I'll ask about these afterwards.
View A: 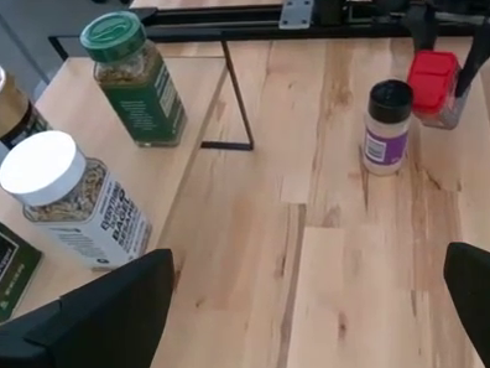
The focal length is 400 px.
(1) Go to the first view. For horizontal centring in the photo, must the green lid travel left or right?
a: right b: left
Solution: a
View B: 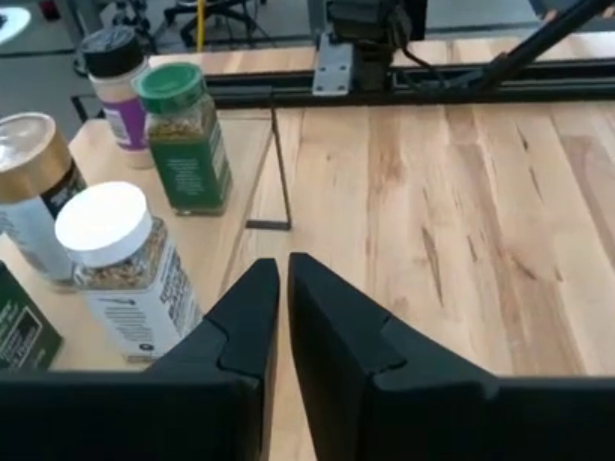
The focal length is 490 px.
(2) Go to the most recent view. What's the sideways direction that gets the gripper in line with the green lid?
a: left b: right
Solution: a
